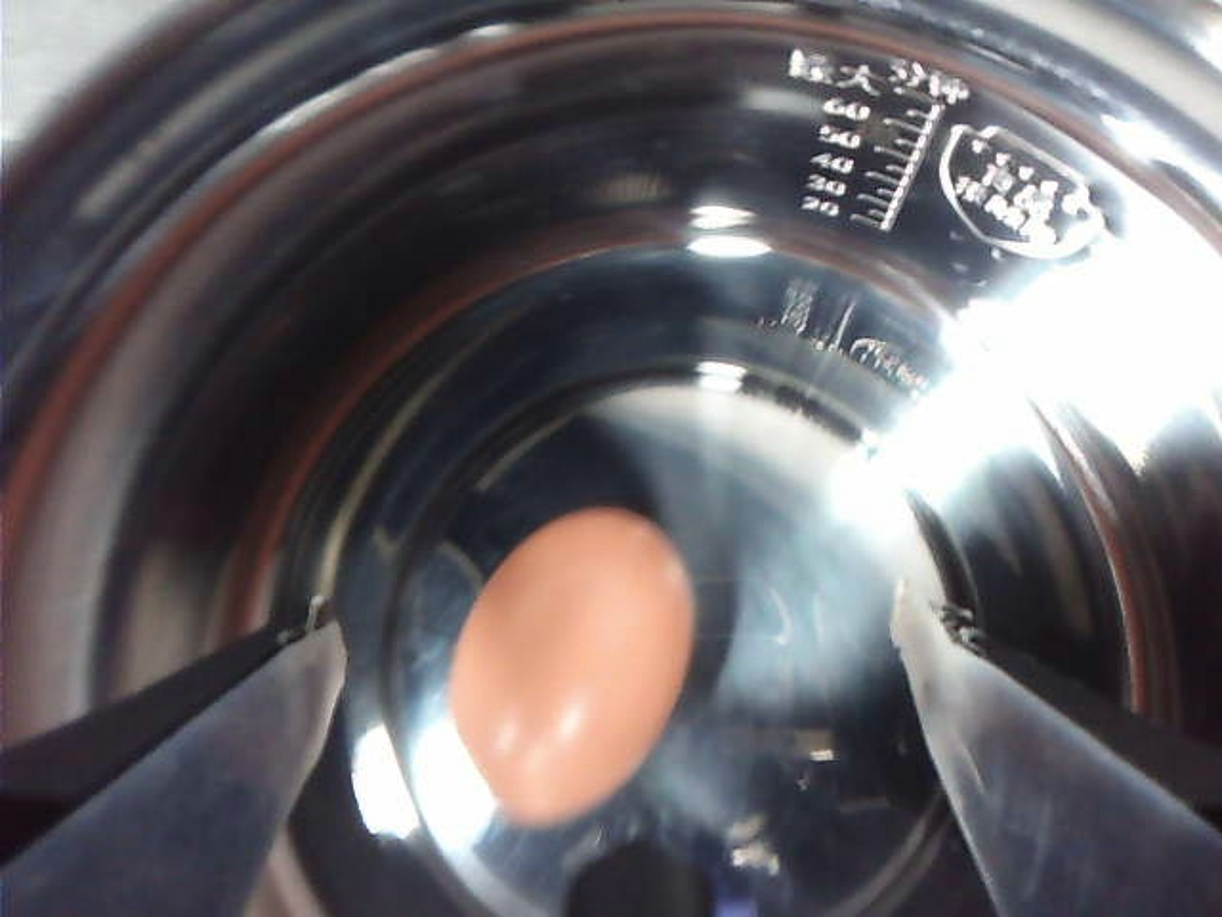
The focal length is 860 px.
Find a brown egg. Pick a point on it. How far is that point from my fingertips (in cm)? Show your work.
Where the fingertips would meet: at (625, 622), depth ≈ 13.4 cm
Brown egg: at (575, 640), depth ≈ 14.7 cm
Ahead = object depth − fingertip depth = 14.7 − 13.4 = 1.3 cm
Right of the fingertips ≈ -0.9 cm
Down from the fingertips ≈ 0.6 cm
Straight-line distance = √(ahead² + right² + down²) = √(1.3² + (-0.9)² + 0.6²) = 1.7 cm
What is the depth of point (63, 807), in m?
0.075
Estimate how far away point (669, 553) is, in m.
0.160
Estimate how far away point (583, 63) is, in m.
0.145
